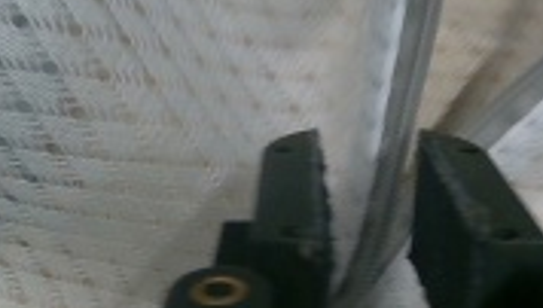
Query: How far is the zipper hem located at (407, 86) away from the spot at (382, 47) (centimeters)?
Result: 1.0 cm
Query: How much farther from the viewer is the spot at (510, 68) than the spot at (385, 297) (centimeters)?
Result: 3.5 cm
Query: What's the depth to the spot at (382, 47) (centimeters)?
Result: 13.0 cm
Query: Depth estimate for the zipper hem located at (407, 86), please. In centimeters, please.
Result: 12.7 cm
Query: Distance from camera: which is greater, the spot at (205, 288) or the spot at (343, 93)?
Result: the spot at (343, 93)
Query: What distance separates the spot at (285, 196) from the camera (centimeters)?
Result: 8.4 cm
